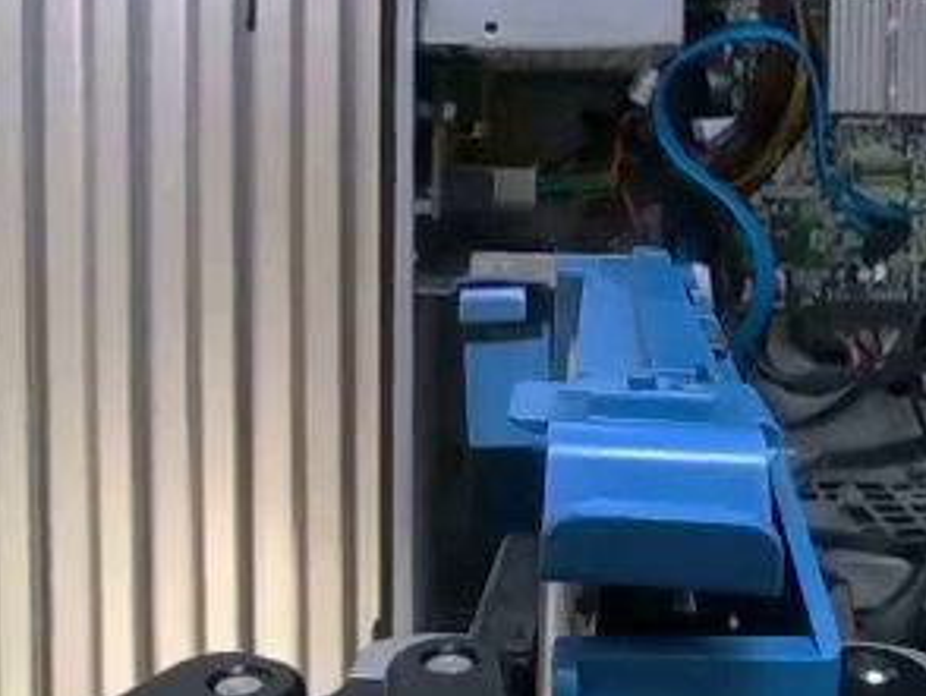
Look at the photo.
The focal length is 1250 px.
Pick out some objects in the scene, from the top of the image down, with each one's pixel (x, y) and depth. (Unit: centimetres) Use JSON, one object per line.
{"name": "blue cable", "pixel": [744, 341], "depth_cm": 34.8}
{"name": "black cable", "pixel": [817, 379], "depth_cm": 43.4}

